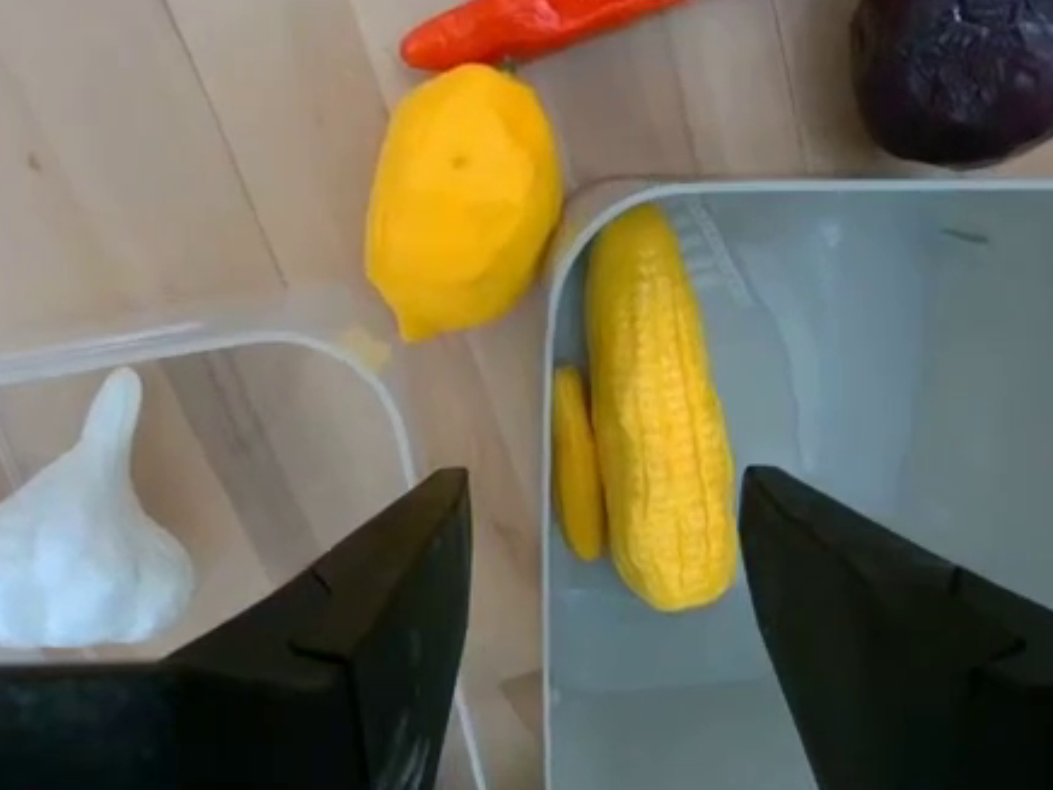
The span of the lemon at (x=460, y=199) from edge to edge is 46 millimetres.
For the grey-white bin at (x=1008, y=416) versus the lemon at (x=460, y=199), closer to the camera is the lemon.
The garlic bulb at (x=66, y=547) has a depth from the camera of 189 millimetres.
